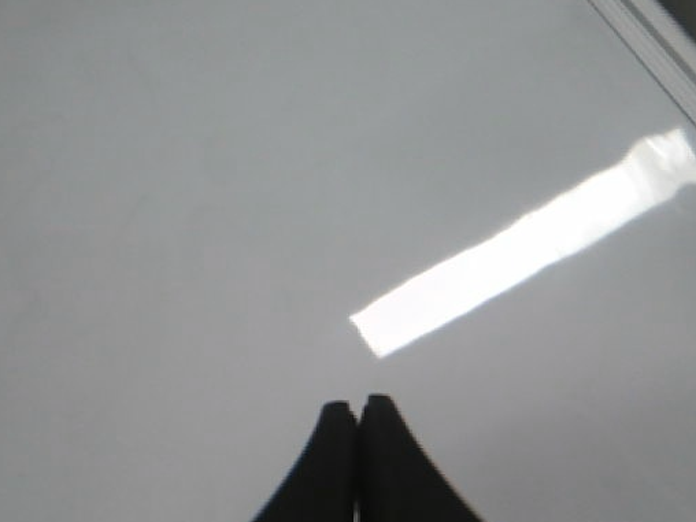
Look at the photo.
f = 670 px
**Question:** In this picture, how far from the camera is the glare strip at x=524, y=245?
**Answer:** Approximately 10.7 in

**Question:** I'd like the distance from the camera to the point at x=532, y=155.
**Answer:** Approximately 11.2 in

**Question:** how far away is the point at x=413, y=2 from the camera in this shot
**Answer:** Approximately 13.2 in

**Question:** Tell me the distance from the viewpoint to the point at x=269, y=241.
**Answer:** Approximately 12.6 in

